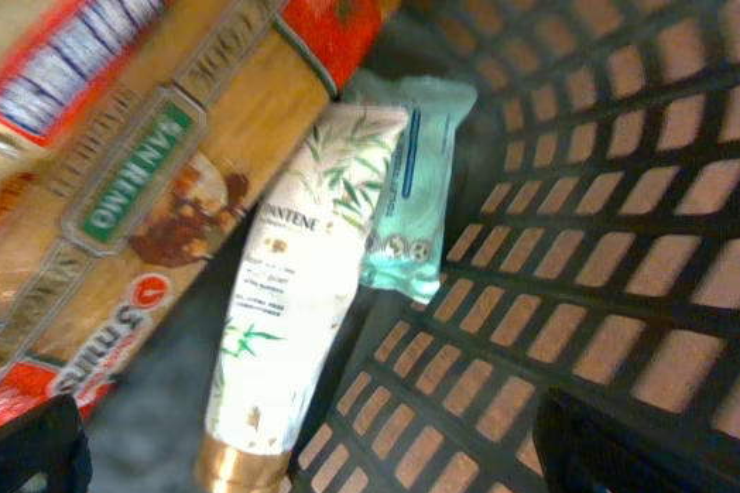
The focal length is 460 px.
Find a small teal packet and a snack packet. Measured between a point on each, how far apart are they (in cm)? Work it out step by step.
Small teal packet: at (438, 99), depth ≈ 25.6 cm
Snack packet: at (71, 284), depth ≈ 19.9 cm
Difference across the image ≈ 20.2 cm
Depth difference = 25.6 - 19.9 = 5.7 cm
Straight-line distance = √(difference across the image² + depth difference²) = √(20.2² + 5.7²) = 21.0 cm
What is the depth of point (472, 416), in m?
0.187
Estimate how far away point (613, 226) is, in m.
0.187
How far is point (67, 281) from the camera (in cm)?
19.8
